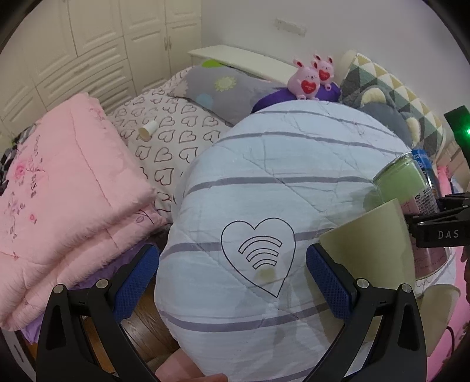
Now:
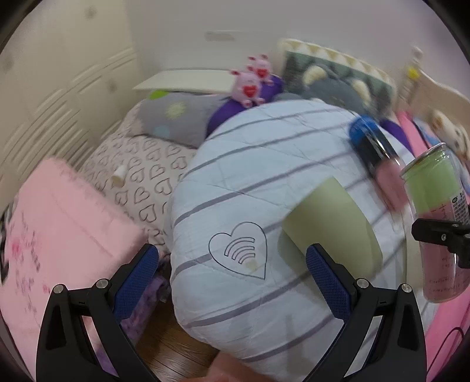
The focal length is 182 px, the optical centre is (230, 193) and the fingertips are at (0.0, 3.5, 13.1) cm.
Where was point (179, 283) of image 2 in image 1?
[169, 265]
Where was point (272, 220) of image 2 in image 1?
[308, 228]
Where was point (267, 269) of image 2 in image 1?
[284, 286]
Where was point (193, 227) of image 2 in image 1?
[209, 202]
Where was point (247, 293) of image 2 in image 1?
[249, 308]
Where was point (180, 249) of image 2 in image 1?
[185, 225]
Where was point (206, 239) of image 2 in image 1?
[222, 223]
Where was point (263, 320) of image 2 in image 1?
[254, 347]
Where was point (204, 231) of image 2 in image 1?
[222, 212]
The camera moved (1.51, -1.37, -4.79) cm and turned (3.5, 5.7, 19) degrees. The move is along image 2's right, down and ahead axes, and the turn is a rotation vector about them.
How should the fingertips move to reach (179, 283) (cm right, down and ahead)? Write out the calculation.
Match in image 1: (169, 265)
Lens distortion: too large to triangulate
Depth ≈ 18.1 cm
Right of the camera ≈ -5.7 cm
Down from the camera ≈ 10.1 cm
From the fingertips = (right, down, depth) - fingertips = (-5.7, 10.1, 18.1) - (0.0, 3.5, 13.1) = (-5.7, 6.6, 5.0) cm
Between the fingers? no
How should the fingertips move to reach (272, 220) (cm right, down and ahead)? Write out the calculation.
Match in image 1: (308, 228)
Lens distortion: too large to triangulate
Depth ≈ 20.7 cm
Right of the camera ≈ 4.9 cm
Down from the camera ≈ 3.2 cm
From the fingertips = (right, down, depth) - fingertips = (4.9, 3.2, 20.7) - (0.0, 3.5, 13.1) = (4.9, -0.3, 7.6) cm
Between the fingers? no
